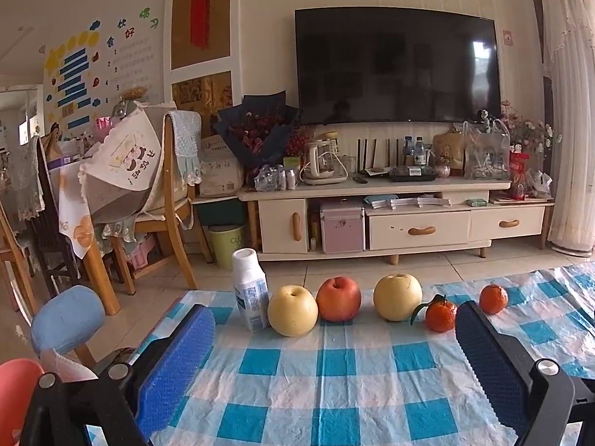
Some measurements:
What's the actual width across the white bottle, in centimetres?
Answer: I'd put it at 5.5 cm.
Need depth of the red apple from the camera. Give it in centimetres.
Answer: About 47.0 cm from the camera.
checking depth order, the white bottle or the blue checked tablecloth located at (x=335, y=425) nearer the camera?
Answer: That would be the blue checked tablecloth.
